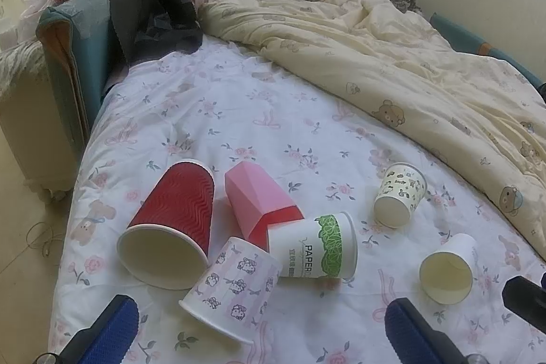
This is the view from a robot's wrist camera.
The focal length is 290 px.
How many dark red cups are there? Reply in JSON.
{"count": 1}
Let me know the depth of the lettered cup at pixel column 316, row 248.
0.268 metres
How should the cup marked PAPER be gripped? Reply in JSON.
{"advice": "Grip it gently by the sides so it isn't crushed."}
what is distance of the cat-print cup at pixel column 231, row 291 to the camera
0.214 metres
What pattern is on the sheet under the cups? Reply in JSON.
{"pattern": "floral"}
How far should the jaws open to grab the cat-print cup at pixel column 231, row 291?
0.055 metres
